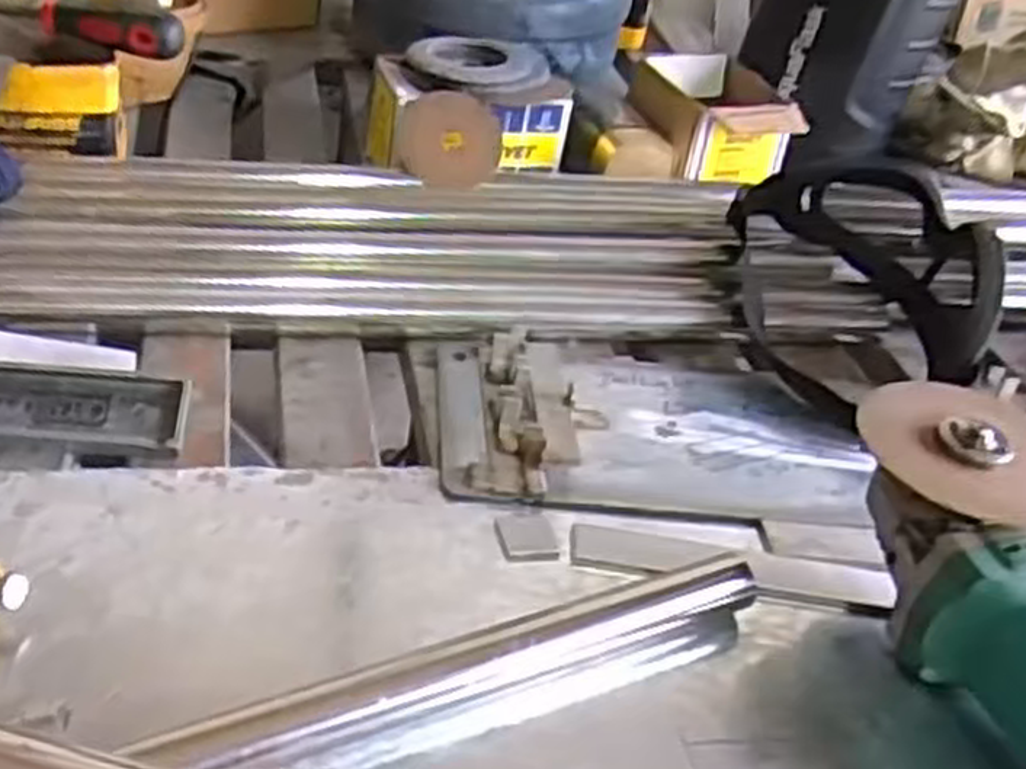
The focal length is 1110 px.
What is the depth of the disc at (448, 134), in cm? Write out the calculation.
Opposite edges: (395, 138), (502, 138)
Real size ≈ 7.5 cm
Size in the image = 502 − 395 = 107 px
Depth = focal length × real size ÷ size in the image = 1110 × 7.5 ÷ 107 = 77.8 cm
